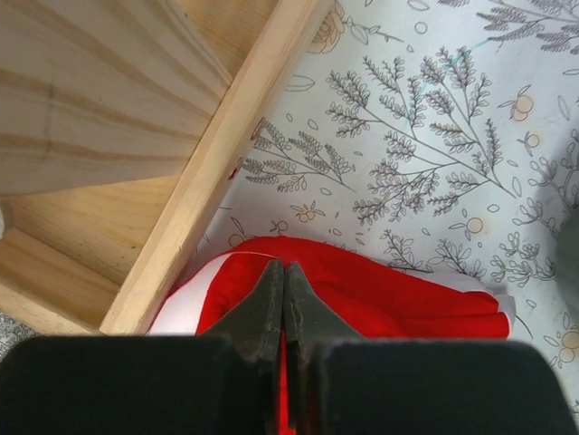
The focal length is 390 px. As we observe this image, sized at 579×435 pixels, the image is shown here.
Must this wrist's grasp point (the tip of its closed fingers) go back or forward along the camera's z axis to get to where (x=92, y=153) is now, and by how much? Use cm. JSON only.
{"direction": "back", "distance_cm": 6.5}

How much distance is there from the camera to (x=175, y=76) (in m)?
0.104

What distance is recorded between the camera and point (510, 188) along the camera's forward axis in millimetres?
219

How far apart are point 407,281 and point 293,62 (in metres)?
0.121

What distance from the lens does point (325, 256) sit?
20.7 cm

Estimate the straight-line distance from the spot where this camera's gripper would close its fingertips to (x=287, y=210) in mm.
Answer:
75

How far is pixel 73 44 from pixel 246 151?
0.447ft

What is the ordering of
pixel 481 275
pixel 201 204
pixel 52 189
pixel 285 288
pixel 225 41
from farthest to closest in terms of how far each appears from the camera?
1. pixel 481 275
2. pixel 225 41
3. pixel 201 204
4. pixel 285 288
5. pixel 52 189

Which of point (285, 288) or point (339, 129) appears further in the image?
point (339, 129)

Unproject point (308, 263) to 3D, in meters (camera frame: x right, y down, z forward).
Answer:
(0.010, 0.023, 0.201)

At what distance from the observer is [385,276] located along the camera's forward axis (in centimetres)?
20.4

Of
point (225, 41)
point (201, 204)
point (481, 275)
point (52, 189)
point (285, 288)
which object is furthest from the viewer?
point (481, 275)

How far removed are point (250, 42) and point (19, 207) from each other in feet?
0.507

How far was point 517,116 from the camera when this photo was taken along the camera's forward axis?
0.213 metres

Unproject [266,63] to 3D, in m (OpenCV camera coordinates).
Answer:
(-0.009, -0.062, 0.159)

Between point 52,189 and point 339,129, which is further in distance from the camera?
point 339,129

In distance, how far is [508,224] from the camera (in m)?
0.222

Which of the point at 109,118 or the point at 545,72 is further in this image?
the point at 545,72

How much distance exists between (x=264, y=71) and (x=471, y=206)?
0.138 meters

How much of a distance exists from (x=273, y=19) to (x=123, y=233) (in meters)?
0.136

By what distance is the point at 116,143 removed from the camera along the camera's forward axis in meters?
0.092

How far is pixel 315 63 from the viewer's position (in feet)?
0.686

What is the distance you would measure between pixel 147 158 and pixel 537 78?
0.678 feet

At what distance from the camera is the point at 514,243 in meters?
0.224

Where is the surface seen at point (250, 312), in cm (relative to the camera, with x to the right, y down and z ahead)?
(-0.9, 2.2, 9.2)

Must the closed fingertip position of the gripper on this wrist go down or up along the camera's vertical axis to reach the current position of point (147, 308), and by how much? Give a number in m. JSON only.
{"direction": "down", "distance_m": 0.021}

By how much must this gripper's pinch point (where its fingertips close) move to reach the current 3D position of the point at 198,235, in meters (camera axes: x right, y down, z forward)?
(-0.044, -0.010, 0.048)
